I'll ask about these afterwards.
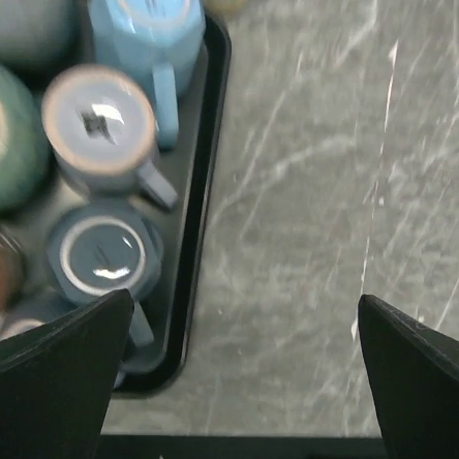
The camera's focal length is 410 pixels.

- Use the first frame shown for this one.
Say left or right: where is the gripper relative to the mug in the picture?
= right
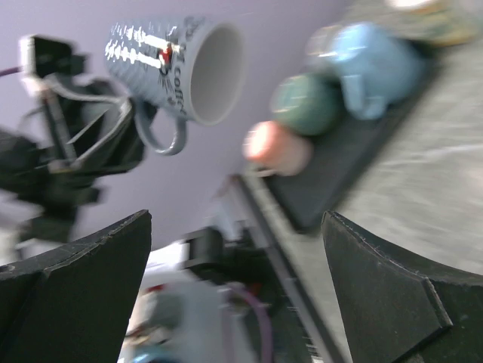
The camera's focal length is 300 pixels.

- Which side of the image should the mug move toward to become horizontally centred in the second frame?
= left
